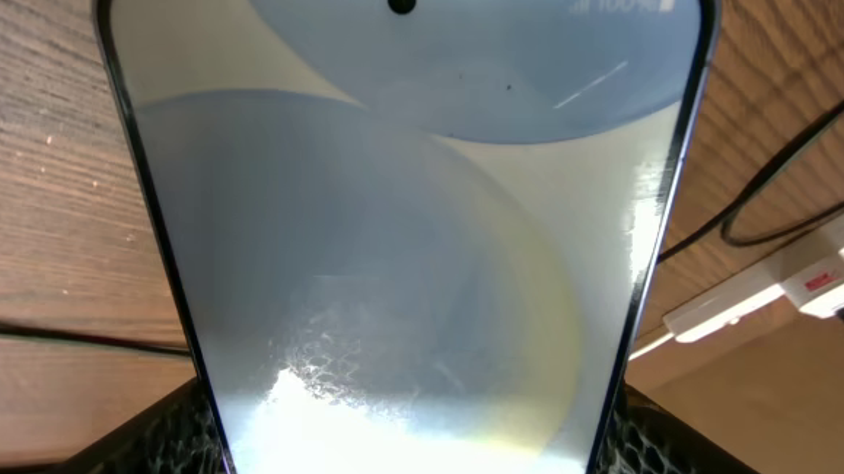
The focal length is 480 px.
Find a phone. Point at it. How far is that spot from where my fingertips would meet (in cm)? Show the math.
Where the fingertips would meet: at (414, 404), depth ≈ 9.5 cm
Phone: at (410, 131), depth ≈ 6.2 cm
Forward = object depth − fingertip depth = 6.2 − 9.5 = -3.3 cm
Right of the fingertips ≈ 0.0 cm
Down from the fingertips ≈ -4.7 cm
Total distance = √(forward² + right² + down²) = √((-3.3)² + 0.0² + (-4.7)²) = 5.7 cm
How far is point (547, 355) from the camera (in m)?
0.078
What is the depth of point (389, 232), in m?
0.069
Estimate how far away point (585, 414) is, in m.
0.084
